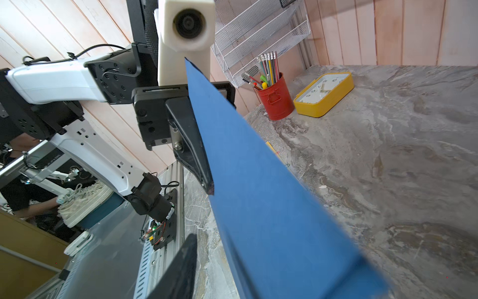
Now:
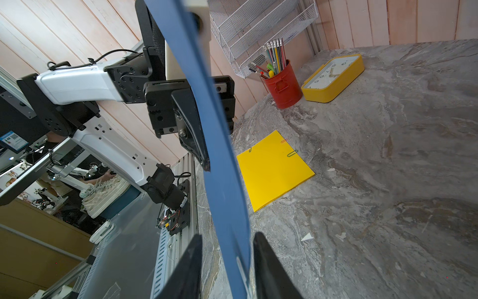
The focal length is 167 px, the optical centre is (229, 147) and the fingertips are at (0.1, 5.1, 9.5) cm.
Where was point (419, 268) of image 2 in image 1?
[412, 297]
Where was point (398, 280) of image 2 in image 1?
out of view
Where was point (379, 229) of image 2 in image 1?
[371, 253]
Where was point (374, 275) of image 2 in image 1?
out of view
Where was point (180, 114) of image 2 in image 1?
[176, 126]
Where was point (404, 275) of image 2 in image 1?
out of view
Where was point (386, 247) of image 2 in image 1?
[379, 273]
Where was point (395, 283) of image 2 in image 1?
out of view
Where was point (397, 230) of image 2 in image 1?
[389, 255]
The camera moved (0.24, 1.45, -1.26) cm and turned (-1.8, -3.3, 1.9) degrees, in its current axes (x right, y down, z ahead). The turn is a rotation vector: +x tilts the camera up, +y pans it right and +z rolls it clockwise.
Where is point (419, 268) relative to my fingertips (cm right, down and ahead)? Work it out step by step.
Match in image 1: (412, 297)
Lens distortion: small
Corrected for the turn = (412, 297) rotated by (1.8, 3.3, -1.9) degrees = (434, 291)
Parallax in y = 291 - 268 = 23 px
Pixels from centre = 291 - 147 = 144 px
Depth = (focal length * move down - pixels from centre * move ahead) / parallax = (167 * 1.45 - 144 * (-1.26)) / 23 = (242.15 - (-181.44)) / 23 = 423.59 / 23 = 18.4 cm
Right of the camera ≈ 20.9 cm
Down from the camera ≈ 12.4 cm
From the fingertips = (right, down, depth) - fingertips = (20.9, 12.4, 18.4) - (0.1, 5.1, 9.5) = (20.8, 7.3, 8.9) cm
Is that point where the fingertips would close? no
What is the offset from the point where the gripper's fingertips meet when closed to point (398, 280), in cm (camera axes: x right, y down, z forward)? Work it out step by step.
Match in image 1: out of view, so can't triangulate
Estimated depth ≈ 19.3 cm
Right of the camera ≈ 19.6 cm
Down from the camera ≈ 14.3 cm
From the fingertips = (right, down, depth) - fingertips = (19.6, 14.3, 19.3) - (0.1, 5.1, 9.5) = (19.5, 9.2, 9.8) cm
Is that point where the fingertips would close? no
